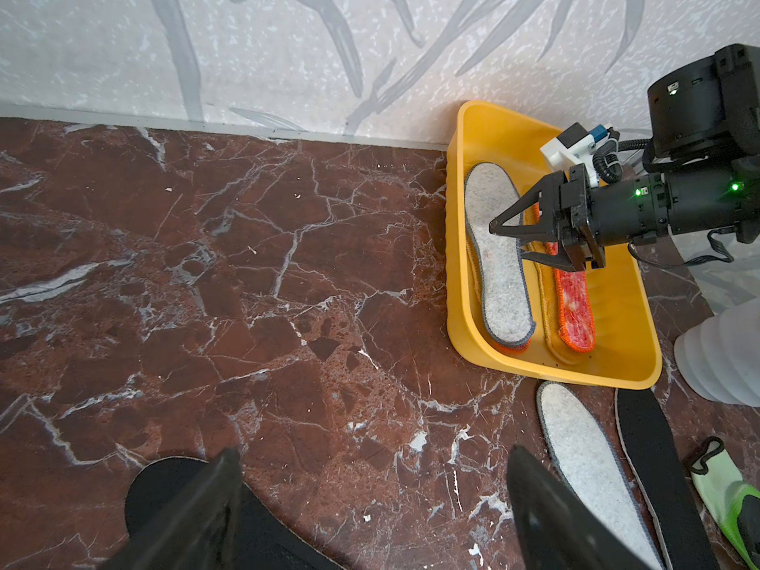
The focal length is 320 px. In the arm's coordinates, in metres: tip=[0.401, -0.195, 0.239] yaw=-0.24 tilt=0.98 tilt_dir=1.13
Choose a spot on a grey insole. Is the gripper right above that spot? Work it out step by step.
Grey insole: at (498, 276)
Spot straight below the gripper: (306, 463)
Gap right in the image ≈ 0.208 m
Gap up in the image ≈ 0.186 m
Image right, in the arm's axes = (cos(yaw), sin(yaw)) = (cos(-0.24), sin(-0.24)) = (0.971, -0.238)
Image up, in the arm's axes = (-sin(yaw), cos(yaw)) = (0.238, 0.971)
Move = gap right × image right + gap up × image up = 0.208 × (0.971, -0.238) + 0.186 × (0.238, 0.971) = (0.246, 0.131) m
Goal = tip + move = (0.401, -0.195) + (0.246, 0.131) = (0.647, -0.064) m
Distance to move = √(0.246² + 0.131²) = 0.279 m
Lined up (within 0.02 m)? 0.279 ≥ 0.02, so no
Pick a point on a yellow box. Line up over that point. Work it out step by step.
Yellow box: at (457, 276)
Spot straight below the gripper: (306, 463)
Gap right in the image ≈ 0.134 m
Gap up in the image ≈ 0.162 m
Image right, in the arm's axes = (cos(yaw), sin(yaw)) = (cos(-0.24), sin(-0.24)) = (0.971, -0.238)
Image up, in the arm's axes = (-sin(yaw), cos(yaw)) = (0.238, 0.971)
Move = gap right × image right + gap up × image up = 0.134 × (0.971, -0.238) + 0.162 × (0.238, 0.971) = (0.169, 0.125) m
Goal = tip + move = (0.401, -0.195) + (0.169, 0.125) = (0.570, -0.070) m
Distance to move = √(0.169² + 0.125²) = 0.210 m
Lined up already (within 0.02 m)? 0.210 ≥ 0.02, so no
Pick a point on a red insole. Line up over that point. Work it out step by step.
Red insole: at (576, 315)
Spot straight below the gripper: (306, 463)
Gap right in the image ≈ 0.325 m
Gap up in the image ≈ 0.156 m
Image right, in the arm's axes = (cos(yaw), sin(yaw)) = (cos(-0.24), sin(-0.24)) = (0.971, -0.238)
Image up, in the arm's axes = (-sin(yaw), cos(yaw)) = (0.238, 0.971)
Move = gap right × image right + gap up × image up = 0.325 × (0.971, -0.238) + 0.156 × (0.238, 0.971) = (0.353, 0.074) m
Goal = tip + move = (0.401, -0.195) + (0.353, 0.074) = (0.754, -0.121) m
Distance to move = √(0.353² + 0.074²) = 0.361 m
Lined up already (within 0.02 m)? 0.361 ≥ 0.02, so no
